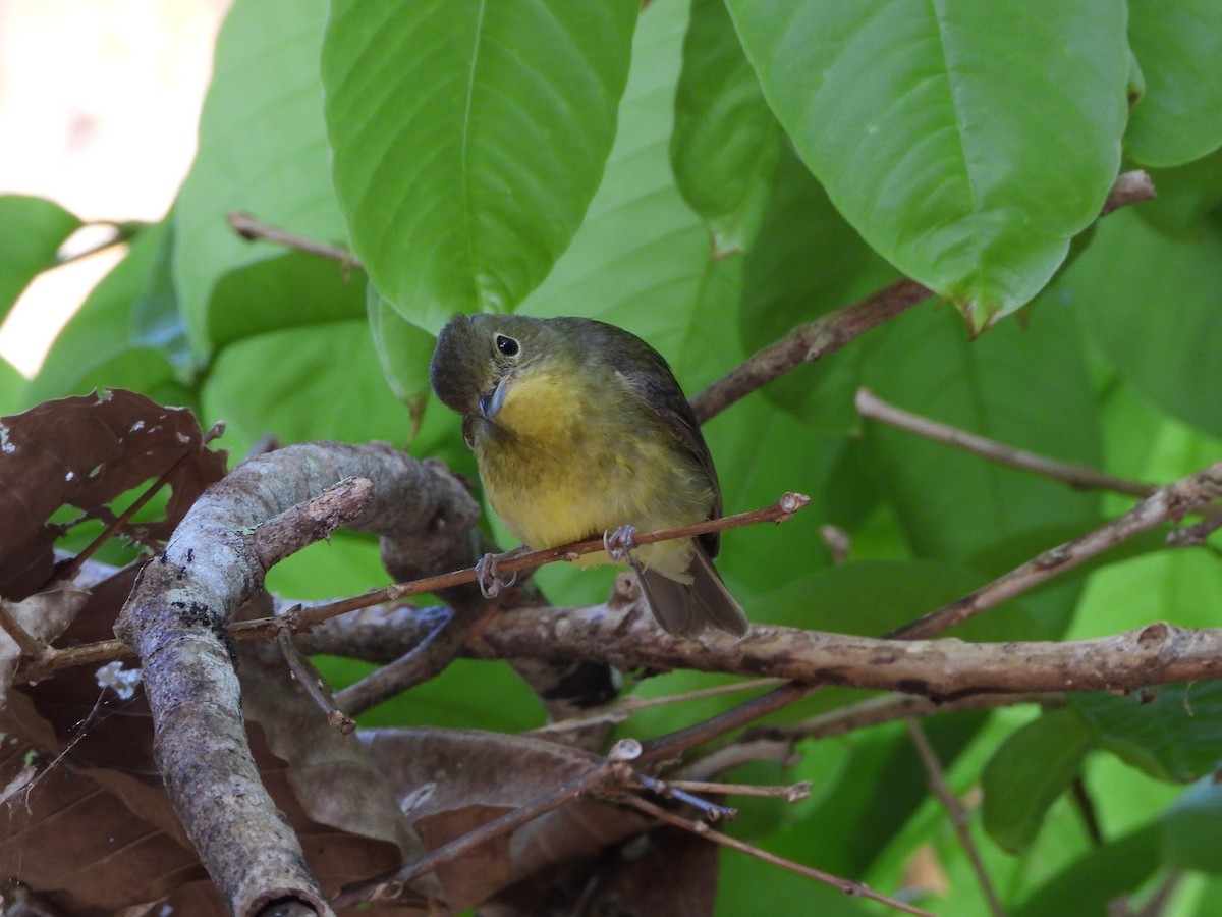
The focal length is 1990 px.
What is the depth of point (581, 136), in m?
0.454
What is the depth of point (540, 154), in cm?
45.4
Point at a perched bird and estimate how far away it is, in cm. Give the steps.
Position in the image: (591, 448)
Edge pixels: (465, 317), (744, 632)
Size in pixels = √((744 - 465)² + (632 - 317)²) = 421 px
Physical size ≈ 11.4 cm
Distance from the camera = focal length · physical size / size in pixels = 1990 · 11.4 / 421 = 53.9 cm
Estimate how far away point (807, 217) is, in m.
0.521
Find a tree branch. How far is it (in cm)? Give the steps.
Position in the image: (995, 447)
Edge pixels: (855, 401), (1149, 494)
Size in pixels = √((1149 - 855)² + (494 - 401)²) = 308 px
Physical size ≈ 8.6 cm
Distance from the camera = focal length · physical size / size in pixels = 1990 · 8.6 / 308 = 55.6 cm
